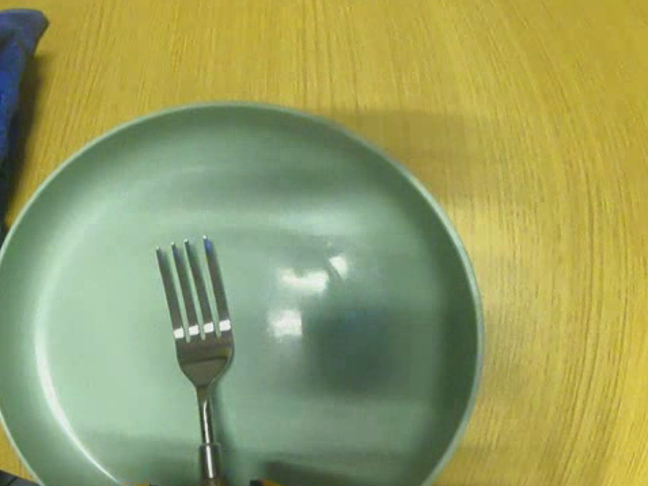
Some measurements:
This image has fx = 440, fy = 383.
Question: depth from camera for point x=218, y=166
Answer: 7.3 in

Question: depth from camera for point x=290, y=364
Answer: 6.8 in

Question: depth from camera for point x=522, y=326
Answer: 6.9 in

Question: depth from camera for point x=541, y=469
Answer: 6.3 in

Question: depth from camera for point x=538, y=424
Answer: 6.5 in

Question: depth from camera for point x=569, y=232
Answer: 7.2 in

